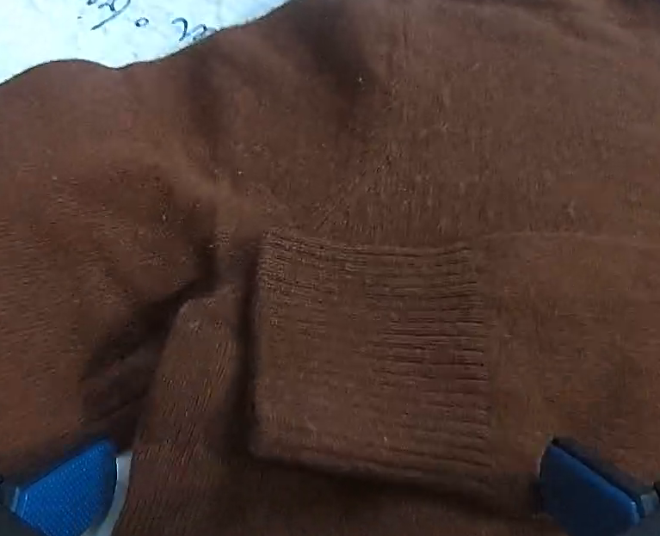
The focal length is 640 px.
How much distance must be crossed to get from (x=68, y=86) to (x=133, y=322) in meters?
0.08

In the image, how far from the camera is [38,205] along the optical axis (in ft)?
0.50

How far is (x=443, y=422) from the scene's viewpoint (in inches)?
6.18

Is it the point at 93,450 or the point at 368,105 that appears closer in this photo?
the point at 93,450

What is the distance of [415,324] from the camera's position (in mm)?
175

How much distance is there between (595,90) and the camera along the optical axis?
23.9 centimetres

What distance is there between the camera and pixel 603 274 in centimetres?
19.0

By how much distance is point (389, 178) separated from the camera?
203 mm

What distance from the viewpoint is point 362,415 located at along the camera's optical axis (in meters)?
0.15

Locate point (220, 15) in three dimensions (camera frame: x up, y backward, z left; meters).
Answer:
(0.110, -0.260, 0.047)

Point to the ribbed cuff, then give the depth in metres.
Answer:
[373, 351], 0.167 metres

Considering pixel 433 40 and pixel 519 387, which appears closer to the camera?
pixel 519 387

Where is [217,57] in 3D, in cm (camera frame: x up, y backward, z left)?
(7.7, -22.3, 4.1)

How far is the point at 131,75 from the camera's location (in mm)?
201

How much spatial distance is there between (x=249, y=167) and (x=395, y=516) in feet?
0.37

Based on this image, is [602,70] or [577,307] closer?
[577,307]

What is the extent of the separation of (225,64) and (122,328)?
109 mm

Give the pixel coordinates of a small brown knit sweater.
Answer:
(511, 163)

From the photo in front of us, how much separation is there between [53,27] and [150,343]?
16.9cm
